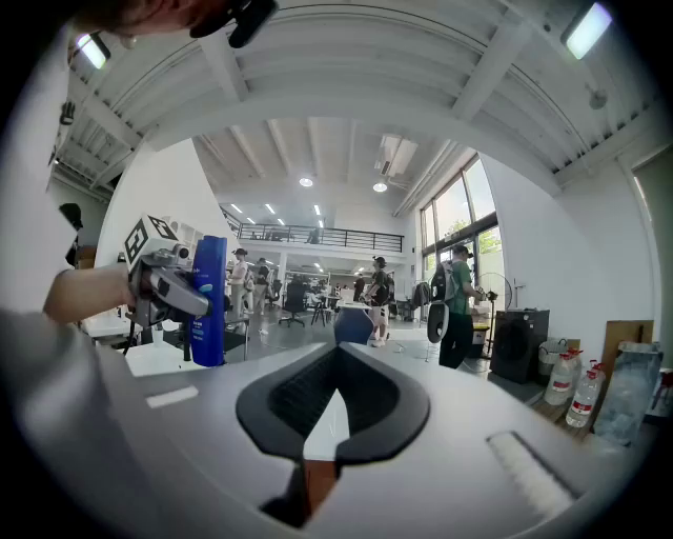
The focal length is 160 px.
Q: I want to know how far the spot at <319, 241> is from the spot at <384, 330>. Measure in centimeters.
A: My estimate is 490 centimeters.
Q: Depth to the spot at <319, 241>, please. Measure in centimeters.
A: About 678 centimeters from the camera.
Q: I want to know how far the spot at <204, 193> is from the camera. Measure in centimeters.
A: The depth is 276 centimeters.
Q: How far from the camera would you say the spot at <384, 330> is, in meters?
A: About 2.80 meters.
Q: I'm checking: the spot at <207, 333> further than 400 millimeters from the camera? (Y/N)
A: N
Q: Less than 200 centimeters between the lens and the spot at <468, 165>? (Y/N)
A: N
